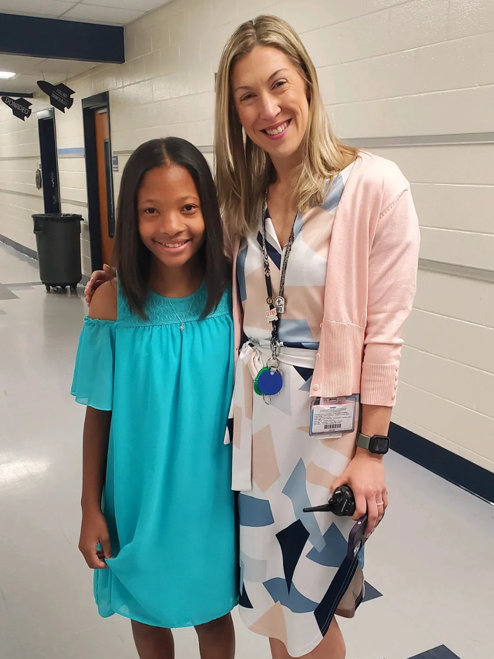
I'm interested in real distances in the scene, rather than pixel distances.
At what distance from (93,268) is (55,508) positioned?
5.05 metres

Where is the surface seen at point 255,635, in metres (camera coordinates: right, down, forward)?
(0.03, 0.98, 1.83)

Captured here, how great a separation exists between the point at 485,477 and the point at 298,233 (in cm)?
192

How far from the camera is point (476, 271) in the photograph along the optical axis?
2.51 metres

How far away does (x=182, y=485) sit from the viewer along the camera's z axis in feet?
3.88

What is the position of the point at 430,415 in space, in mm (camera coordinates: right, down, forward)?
(908, 428, 2850)

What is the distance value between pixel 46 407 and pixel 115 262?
260 cm

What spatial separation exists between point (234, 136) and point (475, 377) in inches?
71.4

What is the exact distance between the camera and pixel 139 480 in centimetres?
121

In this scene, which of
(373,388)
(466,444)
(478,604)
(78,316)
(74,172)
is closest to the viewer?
(373,388)

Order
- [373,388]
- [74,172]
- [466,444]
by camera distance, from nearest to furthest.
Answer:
[373,388], [466,444], [74,172]

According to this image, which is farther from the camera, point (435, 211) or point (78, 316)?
point (78, 316)

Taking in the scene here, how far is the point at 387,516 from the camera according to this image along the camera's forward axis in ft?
8.00

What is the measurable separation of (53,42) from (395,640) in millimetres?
5529

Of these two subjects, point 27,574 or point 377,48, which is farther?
point 377,48

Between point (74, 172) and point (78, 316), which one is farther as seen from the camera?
point (74, 172)

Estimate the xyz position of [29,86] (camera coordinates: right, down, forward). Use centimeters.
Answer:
(-321, -359, 848)

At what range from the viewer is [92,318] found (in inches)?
48.6

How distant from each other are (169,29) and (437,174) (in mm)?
3226

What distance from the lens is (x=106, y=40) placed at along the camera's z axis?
5.55m

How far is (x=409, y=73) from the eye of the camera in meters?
2.69

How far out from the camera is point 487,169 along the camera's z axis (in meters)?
2.40

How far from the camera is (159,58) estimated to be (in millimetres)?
5043
